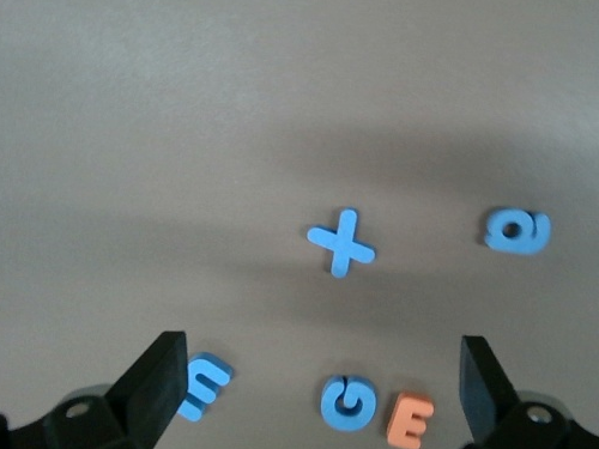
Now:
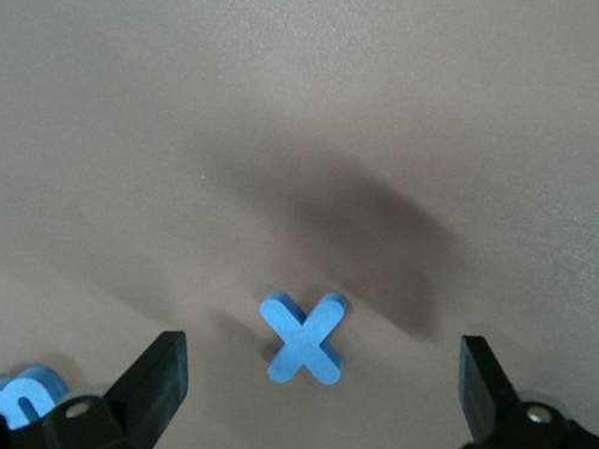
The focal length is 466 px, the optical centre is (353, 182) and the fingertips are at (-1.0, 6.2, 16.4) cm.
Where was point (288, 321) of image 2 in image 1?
[328, 236]
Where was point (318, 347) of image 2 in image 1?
[353, 242]
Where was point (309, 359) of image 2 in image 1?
[352, 252]
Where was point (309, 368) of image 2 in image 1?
[355, 258]
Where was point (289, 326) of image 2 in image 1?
[330, 239]
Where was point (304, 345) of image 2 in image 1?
[345, 245]
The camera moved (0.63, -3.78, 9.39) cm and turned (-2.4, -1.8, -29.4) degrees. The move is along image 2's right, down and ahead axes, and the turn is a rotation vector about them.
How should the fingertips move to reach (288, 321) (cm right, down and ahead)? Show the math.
In image 1: (328, 236)
Lens distortion: small
Corrected for the turn = (328, 236) rotated by (2.4, 1.8, 29.4) degrees = (324, 202)
Shift in y = 202 - 321 = -119 px
Pixels from centre = 202 - 182 = 20 px
Depth = (focal length * move down - pixels from centre * move ahead) / shift = (466 * (-3.78) - 20 * 9.39) / (-119) = (-1761.48 - 187.8) / (-119) = -1949.28 / (-119) = 16.4 cm
Right of the camera = (x - centre x) * depth / focal length = (288 - 353) * 16.4 / 466 = -2.3 cm
Down from the camera = (y - centre y) * depth / focal length = (321 - 182) * 16.4 / 466 = 4.9 cm
From the fingertips = (right, down, depth) - fingertips = (-2.3, 4.9, 16.4) - (-1.0, 6.2, 16.4) = (-1.3, -1.3, 0.0) cm
Is that point where the fingertips would close? maybe
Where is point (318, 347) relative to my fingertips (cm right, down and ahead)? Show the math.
In image 1: (353, 242)
Lens distortion: small
Corrected for the turn = (353, 242) rotated by (2.4, 1.8, 29.4) degrees = (343, 219)
Shift in y = 219 - 347 = -128 px
Pixels from centre = 219 - 182 = 37 px
Depth = (focal length * move down - pixels from centre * move ahead) / shift = (466 * (-3.78) - 37 * 9.39) / (-128) = (-1761.48 - 347.43) / (-128) = -2108.91 / (-128) = 16.5 cm
Right of the camera = (x - centre x) * depth / focal length = (318 - 353) * 16.5 / 466 = -1.2 cm
Down from the camera = (y - centre y) * depth / focal length = (347 - 182) * 16.5 / 466 = 5.8 cm
From the fingertips = (right, down, depth) - fingertips = (-1.2, 5.8, 16.5) - (-1.0, 6.2, 16.4) = (-0.2, -0.4, 0.1) cm
Is that point where the fingertips would close? yes
